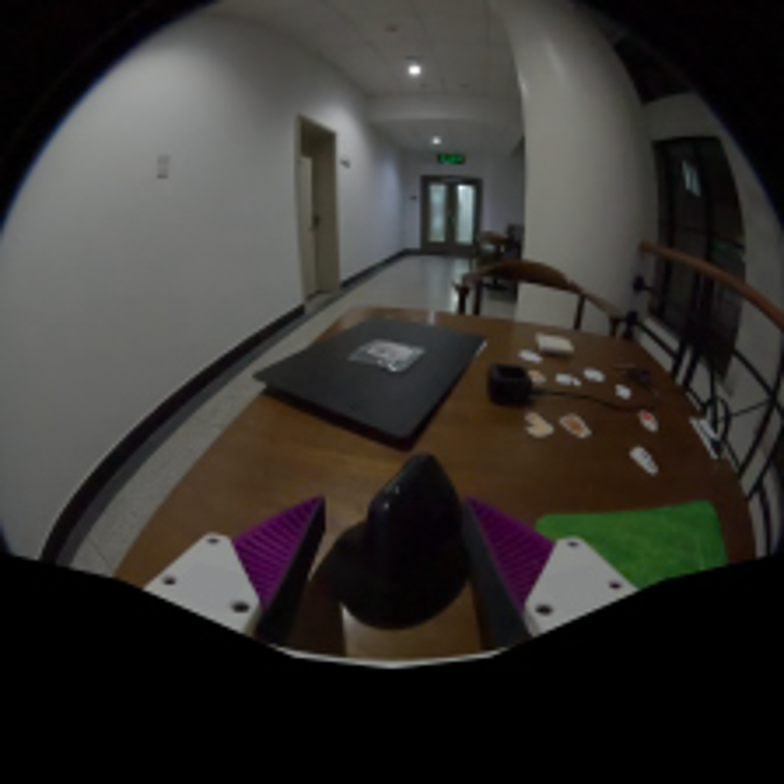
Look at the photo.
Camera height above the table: 7.8 inches.
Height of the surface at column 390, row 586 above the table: 1.6 inches.
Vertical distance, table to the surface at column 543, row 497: 0.0 inches.
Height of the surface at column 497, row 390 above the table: 0.7 inches.
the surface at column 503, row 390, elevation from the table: 0.8 inches.
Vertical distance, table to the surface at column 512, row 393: 0.6 inches.
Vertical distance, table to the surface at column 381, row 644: 0.0 inches.
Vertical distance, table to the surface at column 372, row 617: 0.7 inches.
